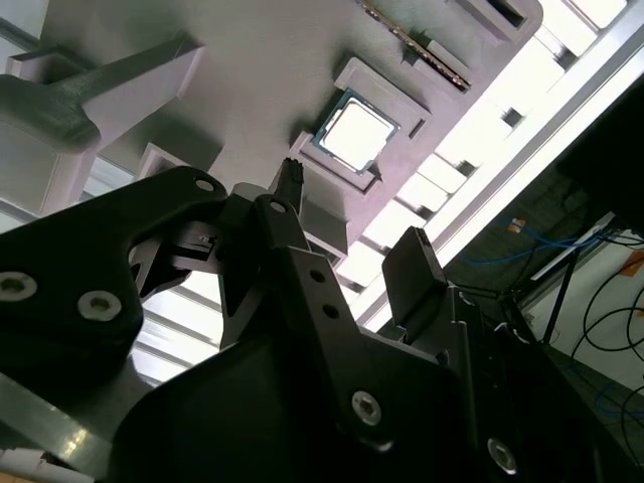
Looking at this photo, is the surface at (565, 158) farther from the camera than the surface at (266, 190)?
Answer: yes
I want the one farther from the camera, the surface at (256, 297) or the surface at (405, 434). Answer in a sentence.
Answer: I'd go with the surface at (256, 297).
How far do you reckon the surface at (577, 312) is from the surface at (405, 434)? (Unit: mm) Tell me briefly.
Answer: Somewhere around 1483 mm.
camera to the surface at (503, 296) distance pls
(Unit: mm) Answer in a sentence.
Answer: The depth is 1240 mm.
How much distance separates the camera from the surface at (438, 22)? (Unit: mm) Answer in a sentence.
Answer: Its depth is about 206 mm.
In this picture, how far from the camera is the surface at (577, 312)? (Unit: mm) Answer in a sentence.
Answer: I'd estimate 1286 mm.
The surface at (503, 296) and the surface at (256, 297): distance? (Unit: mm) Tell me briefly.
Answer: roughly 1296 mm
